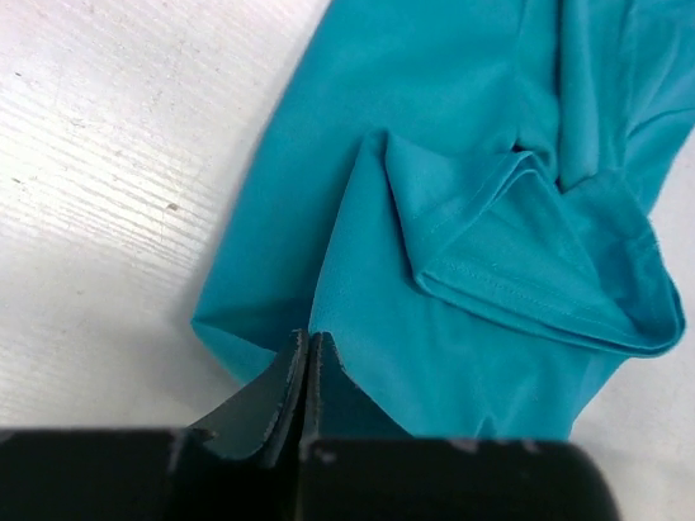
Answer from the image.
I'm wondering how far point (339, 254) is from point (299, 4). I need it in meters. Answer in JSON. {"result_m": 0.109}
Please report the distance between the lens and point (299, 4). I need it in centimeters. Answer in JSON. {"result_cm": 21.7}
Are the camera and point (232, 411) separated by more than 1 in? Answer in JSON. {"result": true}
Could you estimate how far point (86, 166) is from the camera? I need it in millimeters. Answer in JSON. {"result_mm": 179}
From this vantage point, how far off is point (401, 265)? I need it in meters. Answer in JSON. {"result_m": 0.233}
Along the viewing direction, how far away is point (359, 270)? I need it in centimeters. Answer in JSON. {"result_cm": 21.9}
